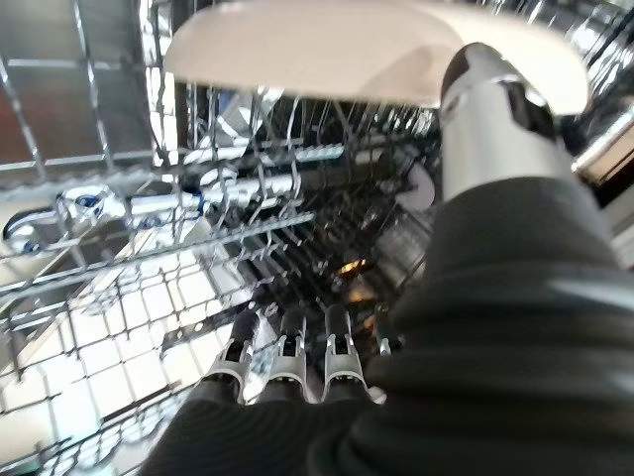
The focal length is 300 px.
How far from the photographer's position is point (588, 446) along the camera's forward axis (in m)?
0.039

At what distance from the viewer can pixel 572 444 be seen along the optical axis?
4.0cm

